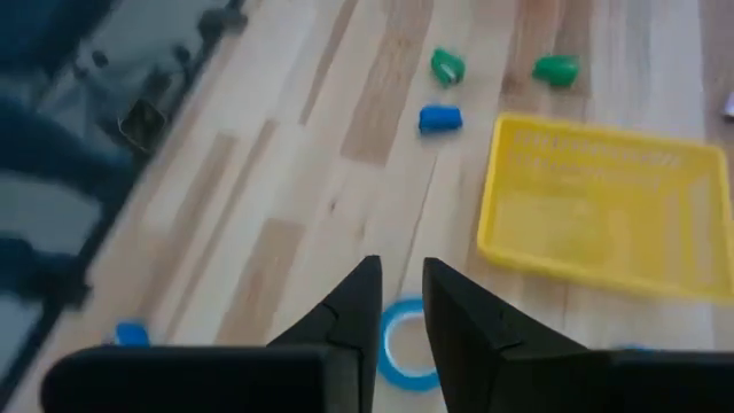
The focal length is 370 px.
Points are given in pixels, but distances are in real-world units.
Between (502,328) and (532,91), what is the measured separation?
35.0 cm

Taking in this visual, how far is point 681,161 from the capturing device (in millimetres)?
266

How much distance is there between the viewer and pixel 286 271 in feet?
1.015

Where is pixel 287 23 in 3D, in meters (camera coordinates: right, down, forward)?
(-0.093, -0.217, 0.433)

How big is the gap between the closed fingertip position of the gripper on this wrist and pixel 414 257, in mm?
195

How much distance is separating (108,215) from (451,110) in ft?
1.094

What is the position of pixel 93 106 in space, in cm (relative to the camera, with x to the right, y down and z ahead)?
(-26.0, -9.8, 35.1)

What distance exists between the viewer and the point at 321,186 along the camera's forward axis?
0.340 meters

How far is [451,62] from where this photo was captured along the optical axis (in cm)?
36.3

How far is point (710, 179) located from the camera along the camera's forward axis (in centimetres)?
24.8

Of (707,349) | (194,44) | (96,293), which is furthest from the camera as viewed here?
(194,44)

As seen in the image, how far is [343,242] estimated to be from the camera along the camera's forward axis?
0.315 metres

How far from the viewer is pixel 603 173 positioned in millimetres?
301

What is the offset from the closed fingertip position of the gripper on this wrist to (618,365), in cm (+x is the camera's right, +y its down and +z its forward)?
(1.3, -0.4, -7.4)

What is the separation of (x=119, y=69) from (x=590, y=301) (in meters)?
0.475

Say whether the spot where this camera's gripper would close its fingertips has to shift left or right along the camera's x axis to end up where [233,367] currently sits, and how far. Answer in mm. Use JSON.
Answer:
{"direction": "left", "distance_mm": 23}

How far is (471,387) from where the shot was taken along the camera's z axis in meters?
0.069

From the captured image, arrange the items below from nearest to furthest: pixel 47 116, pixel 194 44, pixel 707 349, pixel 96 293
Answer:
pixel 707 349
pixel 96 293
pixel 47 116
pixel 194 44

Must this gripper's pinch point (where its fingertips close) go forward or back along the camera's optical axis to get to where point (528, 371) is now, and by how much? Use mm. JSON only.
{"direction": "back", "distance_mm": 60}

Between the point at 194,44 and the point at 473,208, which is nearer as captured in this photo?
the point at 473,208

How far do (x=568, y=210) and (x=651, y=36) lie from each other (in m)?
0.221

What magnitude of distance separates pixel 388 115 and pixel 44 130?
329 mm

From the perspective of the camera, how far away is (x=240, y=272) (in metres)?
0.313

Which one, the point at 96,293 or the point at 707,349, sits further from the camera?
the point at 96,293

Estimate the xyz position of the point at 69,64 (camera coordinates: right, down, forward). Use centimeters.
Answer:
(-29.2, -14.2, 36.2)

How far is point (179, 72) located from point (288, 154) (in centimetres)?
17.1

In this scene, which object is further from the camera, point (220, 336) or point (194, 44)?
point (194, 44)
